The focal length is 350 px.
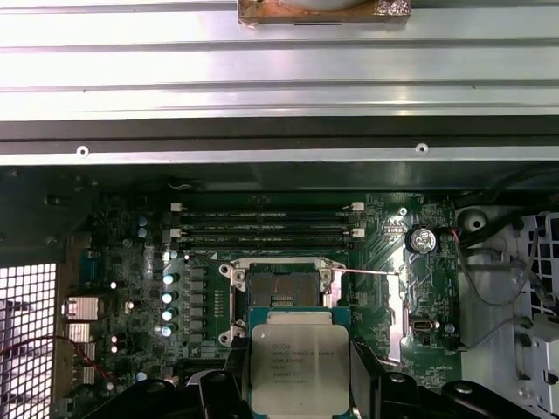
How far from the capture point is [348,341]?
0.146 m

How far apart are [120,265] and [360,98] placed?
0.254 m

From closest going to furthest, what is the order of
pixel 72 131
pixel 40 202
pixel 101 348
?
pixel 72 131 < pixel 40 202 < pixel 101 348

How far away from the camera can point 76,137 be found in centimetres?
14.0

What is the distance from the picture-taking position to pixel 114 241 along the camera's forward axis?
287mm

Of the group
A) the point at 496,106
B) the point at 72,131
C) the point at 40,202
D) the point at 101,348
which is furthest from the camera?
the point at 496,106

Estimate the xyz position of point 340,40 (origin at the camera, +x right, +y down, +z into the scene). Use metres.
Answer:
(0.056, -0.160, 0.317)

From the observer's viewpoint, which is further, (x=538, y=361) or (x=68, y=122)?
(x=538, y=361)

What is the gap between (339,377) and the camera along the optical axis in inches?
5.73

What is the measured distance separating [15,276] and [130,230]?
0.089 metres

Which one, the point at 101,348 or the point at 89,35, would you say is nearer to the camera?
the point at 101,348

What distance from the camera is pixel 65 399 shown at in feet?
0.825

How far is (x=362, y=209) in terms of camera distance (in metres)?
0.268

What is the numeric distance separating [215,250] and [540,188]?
0.872 feet

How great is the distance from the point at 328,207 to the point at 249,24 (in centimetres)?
18.8

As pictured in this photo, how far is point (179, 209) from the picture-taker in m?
0.272

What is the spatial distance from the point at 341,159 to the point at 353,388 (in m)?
0.093

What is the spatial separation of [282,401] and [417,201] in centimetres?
20.1

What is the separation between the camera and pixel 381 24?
31.8cm

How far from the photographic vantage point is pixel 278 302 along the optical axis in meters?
0.278

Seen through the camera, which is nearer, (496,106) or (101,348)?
(101,348)

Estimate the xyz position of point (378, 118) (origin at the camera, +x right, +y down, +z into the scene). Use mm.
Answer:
(39, -38, 138)

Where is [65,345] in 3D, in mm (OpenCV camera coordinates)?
(-160, 98, 254)
